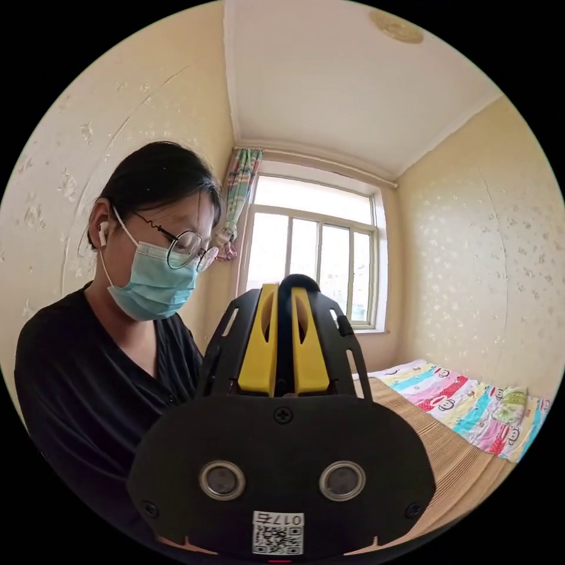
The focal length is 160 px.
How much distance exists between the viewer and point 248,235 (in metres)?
1.969

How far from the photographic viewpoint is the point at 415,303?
1.772 m

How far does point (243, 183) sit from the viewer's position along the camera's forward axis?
5.342ft

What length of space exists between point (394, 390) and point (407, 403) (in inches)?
8.03

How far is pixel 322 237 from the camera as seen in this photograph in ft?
7.096

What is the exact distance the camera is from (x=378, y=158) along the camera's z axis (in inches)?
70.18

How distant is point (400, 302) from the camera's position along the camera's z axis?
1988mm

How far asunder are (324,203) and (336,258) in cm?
84.0

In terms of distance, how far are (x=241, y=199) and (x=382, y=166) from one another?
2.271 metres

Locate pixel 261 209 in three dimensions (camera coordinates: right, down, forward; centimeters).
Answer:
(-28.6, -103.5, 203.9)

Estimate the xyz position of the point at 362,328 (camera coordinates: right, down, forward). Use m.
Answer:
(1.082, 0.560, 2.054)

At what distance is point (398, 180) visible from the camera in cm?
198.0

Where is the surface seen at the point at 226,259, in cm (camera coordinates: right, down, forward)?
(-60.4, -29.8, 169.1)

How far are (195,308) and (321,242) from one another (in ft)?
5.681

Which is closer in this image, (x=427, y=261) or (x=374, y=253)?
(x=427, y=261)

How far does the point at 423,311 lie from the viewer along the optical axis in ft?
5.316

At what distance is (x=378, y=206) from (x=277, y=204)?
1.585m

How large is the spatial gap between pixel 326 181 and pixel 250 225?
4.514ft

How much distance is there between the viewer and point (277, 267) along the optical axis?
80.70 inches

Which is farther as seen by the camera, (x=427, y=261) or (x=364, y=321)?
(x=364, y=321)
